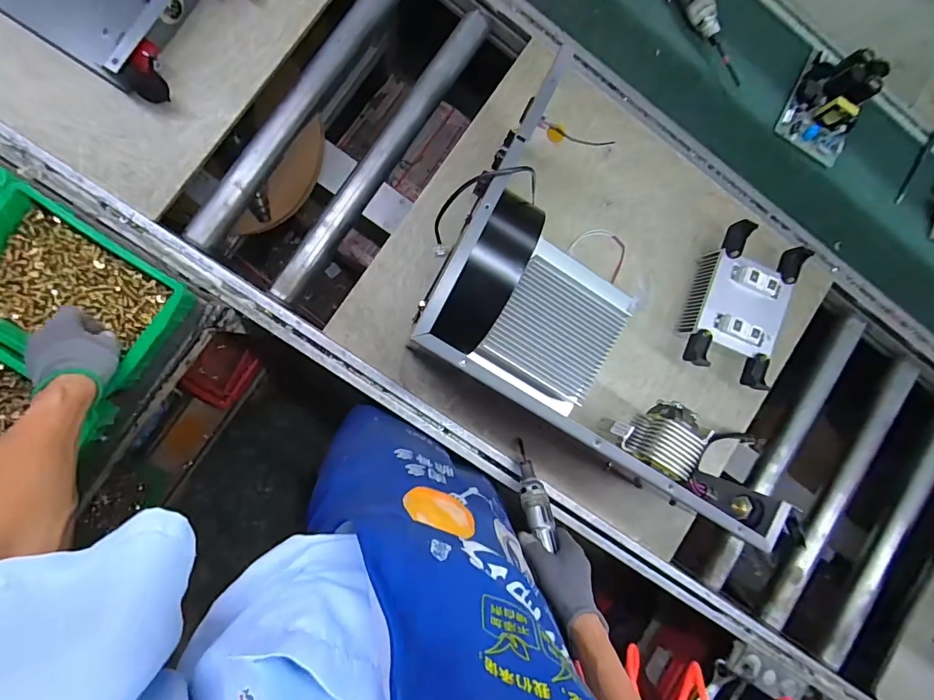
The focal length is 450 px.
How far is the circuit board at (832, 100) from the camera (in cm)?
79.5
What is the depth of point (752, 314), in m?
0.732
